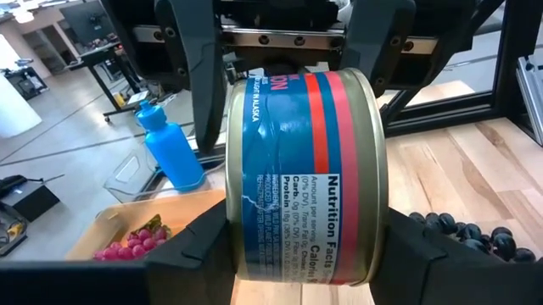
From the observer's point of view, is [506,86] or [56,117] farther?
[56,117]

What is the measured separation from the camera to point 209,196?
0.452 metres

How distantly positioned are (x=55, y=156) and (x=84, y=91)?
245.4cm

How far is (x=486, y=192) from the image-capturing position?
375mm

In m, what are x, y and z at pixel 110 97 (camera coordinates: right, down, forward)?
(-2.708, -0.946, 4.525)

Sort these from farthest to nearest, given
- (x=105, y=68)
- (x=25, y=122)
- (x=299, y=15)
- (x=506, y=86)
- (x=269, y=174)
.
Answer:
(x=25, y=122) → (x=105, y=68) → (x=506, y=86) → (x=299, y=15) → (x=269, y=174)

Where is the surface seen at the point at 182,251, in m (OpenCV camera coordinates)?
(-0.020, 0.022, 0.061)

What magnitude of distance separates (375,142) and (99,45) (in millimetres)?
5169

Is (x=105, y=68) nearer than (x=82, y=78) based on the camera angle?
Yes

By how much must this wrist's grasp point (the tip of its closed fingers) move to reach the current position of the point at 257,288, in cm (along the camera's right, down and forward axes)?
(-3.2, 15.8, 25.3)

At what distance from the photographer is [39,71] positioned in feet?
17.352

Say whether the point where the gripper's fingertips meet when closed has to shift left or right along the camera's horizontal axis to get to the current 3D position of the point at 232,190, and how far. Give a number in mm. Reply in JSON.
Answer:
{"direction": "left", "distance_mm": 22}

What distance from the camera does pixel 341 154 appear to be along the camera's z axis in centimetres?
7.6

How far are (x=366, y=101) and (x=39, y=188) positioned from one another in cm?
324.8

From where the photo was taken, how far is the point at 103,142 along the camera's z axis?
3.607 metres

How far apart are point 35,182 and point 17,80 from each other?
157.05 inches

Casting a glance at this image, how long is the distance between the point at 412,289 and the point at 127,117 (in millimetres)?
4809

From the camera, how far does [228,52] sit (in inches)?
6.43

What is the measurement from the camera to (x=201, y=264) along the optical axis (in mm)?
61

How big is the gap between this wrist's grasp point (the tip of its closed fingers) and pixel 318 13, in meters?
0.103

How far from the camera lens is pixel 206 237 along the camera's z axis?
69 millimetres

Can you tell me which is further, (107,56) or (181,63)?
(107,56)

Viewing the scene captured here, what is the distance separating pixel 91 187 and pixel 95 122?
2.267 metres

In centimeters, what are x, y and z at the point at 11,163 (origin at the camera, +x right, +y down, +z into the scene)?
(-373.4, 11.9, 386.9)

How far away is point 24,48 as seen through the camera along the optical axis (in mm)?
5068

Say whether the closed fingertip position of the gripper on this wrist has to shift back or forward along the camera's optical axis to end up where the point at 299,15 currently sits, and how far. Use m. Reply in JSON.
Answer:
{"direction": "forward", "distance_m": 0.039}

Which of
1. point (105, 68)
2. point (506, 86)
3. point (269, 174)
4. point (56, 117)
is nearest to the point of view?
point (269, 174)
